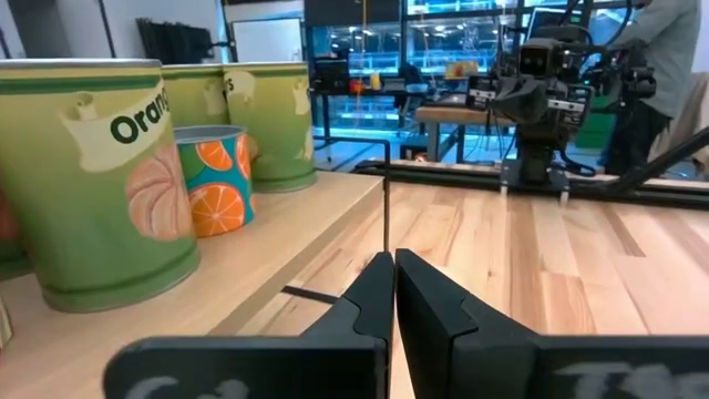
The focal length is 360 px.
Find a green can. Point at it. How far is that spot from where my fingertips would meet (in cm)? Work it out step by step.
Where the fingertips would meet: at (391, 266), depth ~ 11.0 cm
Green can: at (92, 181), depth ~ 13.4 cm
Ahead = object depth - fingertip depth = 13.4 - 11.0 = 2.4 cm
Right of the fingertips ~ -11.1 cm
Down from the fingertips ~ -2.7 cm
Distance = sqrt(ahead**2 + right**2 + down**2) = sqrt(2.4**2 + (-11.1)**2 + (-2.7)**2) = 11.7 cm
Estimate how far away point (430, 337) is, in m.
0.07
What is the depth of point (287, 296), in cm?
40.6
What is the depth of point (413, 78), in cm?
411.7
